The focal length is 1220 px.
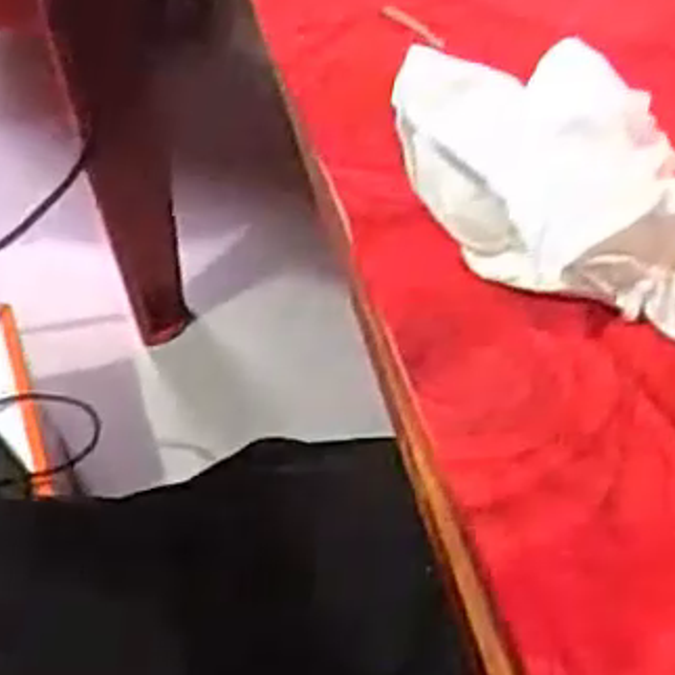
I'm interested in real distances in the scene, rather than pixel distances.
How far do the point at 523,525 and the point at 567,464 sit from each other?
2.2 centimetres

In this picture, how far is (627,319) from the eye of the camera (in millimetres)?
334

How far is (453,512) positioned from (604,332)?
0.07 metres

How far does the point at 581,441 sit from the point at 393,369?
5.4 cm

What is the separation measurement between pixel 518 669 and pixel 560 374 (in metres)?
0.08

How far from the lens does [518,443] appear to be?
0.32 meters

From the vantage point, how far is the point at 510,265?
0.34 meters

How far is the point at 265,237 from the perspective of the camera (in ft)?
3.13

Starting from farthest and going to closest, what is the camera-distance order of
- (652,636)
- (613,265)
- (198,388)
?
1. (198,388)
2. (613,265)
3. (652,636)

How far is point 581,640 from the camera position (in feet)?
0.97

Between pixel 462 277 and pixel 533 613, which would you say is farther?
pixel 462 277

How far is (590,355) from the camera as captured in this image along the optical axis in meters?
0.33

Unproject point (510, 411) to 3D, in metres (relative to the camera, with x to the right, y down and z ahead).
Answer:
(0.046, 0.020, 0.325)

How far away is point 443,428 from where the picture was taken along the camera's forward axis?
32.3 centimetres

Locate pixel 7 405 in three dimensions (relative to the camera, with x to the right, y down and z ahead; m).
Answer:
(-0.193, 0.040, 0.711)

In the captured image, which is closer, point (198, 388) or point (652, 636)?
point (652, 636)

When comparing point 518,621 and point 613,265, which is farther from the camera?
point 613,265

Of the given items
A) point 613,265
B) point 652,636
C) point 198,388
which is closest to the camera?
point 652,636

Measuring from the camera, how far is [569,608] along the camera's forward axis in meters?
0.30

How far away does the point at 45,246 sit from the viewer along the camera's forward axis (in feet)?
2.92

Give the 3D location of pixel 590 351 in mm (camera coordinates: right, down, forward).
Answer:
(69, 4, 335)

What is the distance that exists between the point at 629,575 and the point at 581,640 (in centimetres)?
2.2

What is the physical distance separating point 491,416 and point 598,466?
0.03 meters
